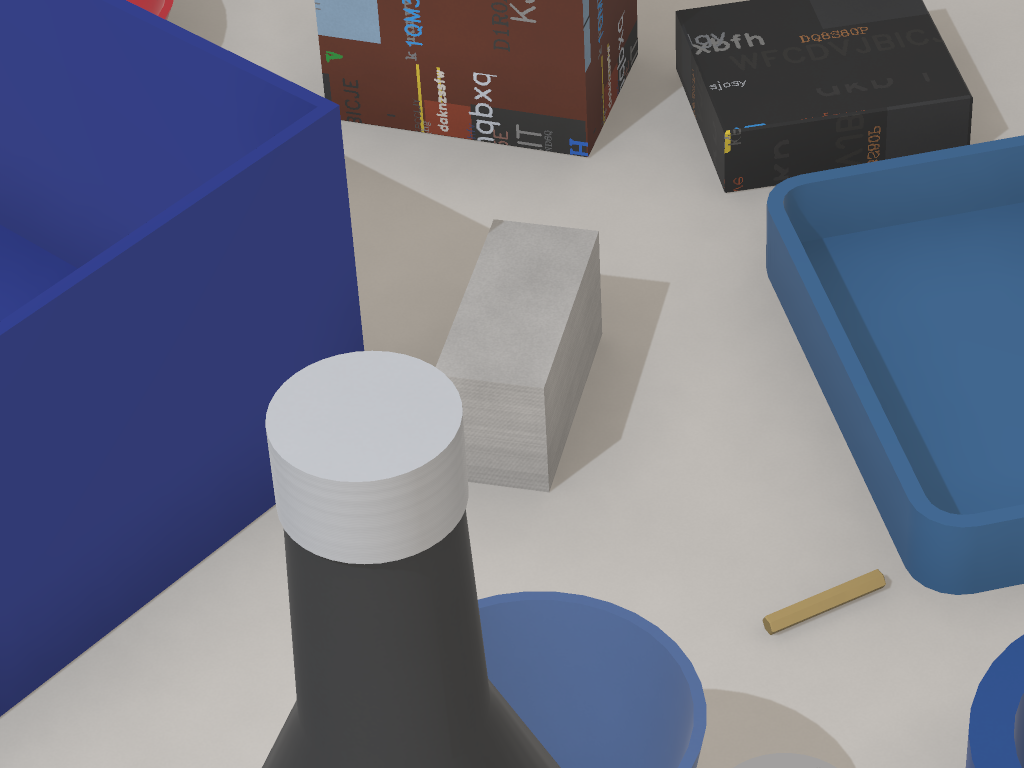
**More than 120 centimetres between the camera and the surface at 594,283? True or false?**
false

**What depth does the camera see the block at 524,349 at? Use centimetres. No need to be exact. Reply in plain English.**
I'd estimate 87 centimetres.

**Guess how far the surface at 191,188 is from the lens. Use centimetres. No need to be exact. Reply in plain English.**
I'd estimate 90 centimetres.

**Tell me the distance from the camera to the surface at 56,213. Use centimetres. No need to be exact. Reply in plain English.**
Looks like 96 centimetres.

**Let me know the depth of the box at 817,85. Use centimetres. No need to be exact. Reply in plain English.**
Maybe 99 centimetres.

**Is it more than 50 centimetres from the camera to the surface at 530,555? True or false?**
true

